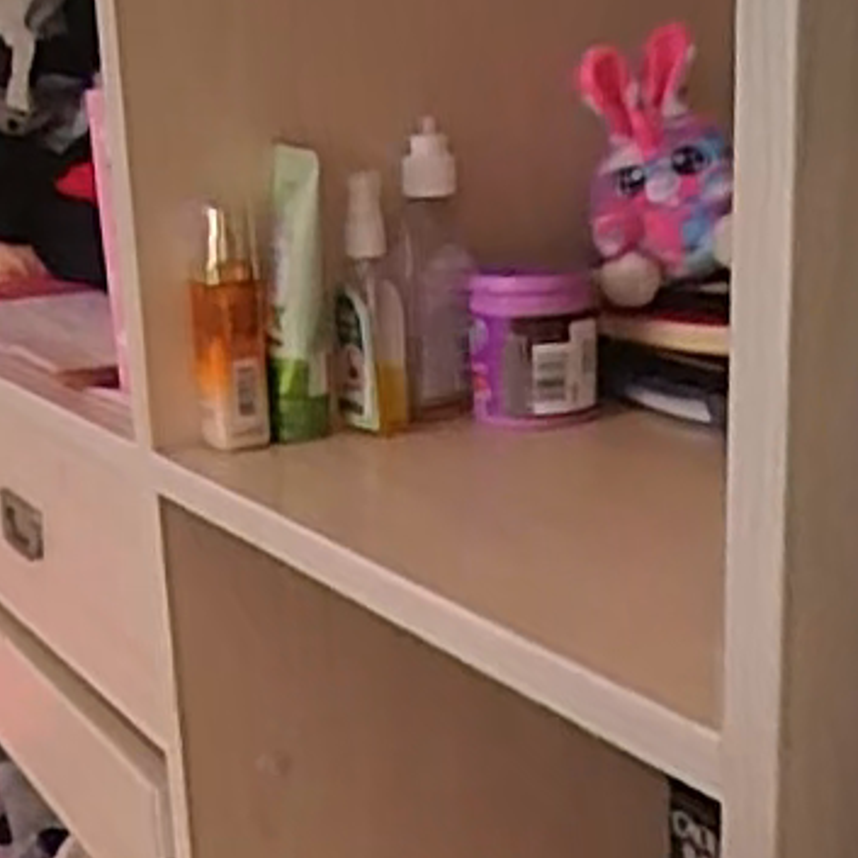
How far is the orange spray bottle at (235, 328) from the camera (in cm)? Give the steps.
Edge pixels: (219, 205), (231, 452)
True size: about 11.9 cm
Size in pixels = sqrt((231 - 219)^2 + (452 - 205)^2) = 247 px
Focal length: about 1510 px
Distance from the camera = focal length * true size / size in pixels = 1510 * 11.9 / 247 = 72.7 cm
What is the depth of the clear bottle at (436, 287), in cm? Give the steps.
Edge pixels: (436, 121), (436, 416)
True size: about 14.9 cm
Size in pixels = 416 - 121 = 295 px
Distance from the camera = focal length * true size / size in pixels = 1510 * 14.9 / 295 = 76.3 cm
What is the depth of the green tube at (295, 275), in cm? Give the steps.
Edge pixels: (289, 143), (302, 442)
True size: about 14.7 cm
Size in pixels = sqrt((302 - 289)^2 + (442 - 143)^2) = 299 px
Distance from the camera = focal length * true size / size in pixels = 1510 * 14.7 / 299 = 74.2 cm
